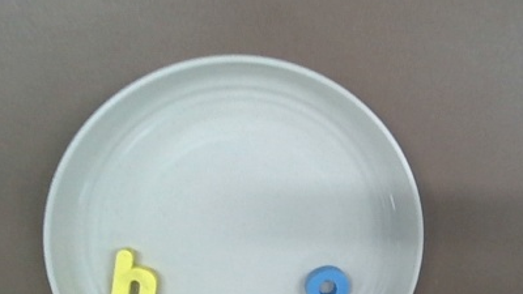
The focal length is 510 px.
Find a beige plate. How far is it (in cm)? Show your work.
Pixel: (234, 97)
Opposite edges: (43, 236), (422, 236)
Span in pixels = 422 - 43 = 379 px
Real span: about 19.8 cm
Depth = focal length * real span / span in pixels = 510 * 19.8 / 379 = 26.6 cm
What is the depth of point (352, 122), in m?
0.268
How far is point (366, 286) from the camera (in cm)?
29.8
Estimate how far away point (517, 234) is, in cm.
31.2
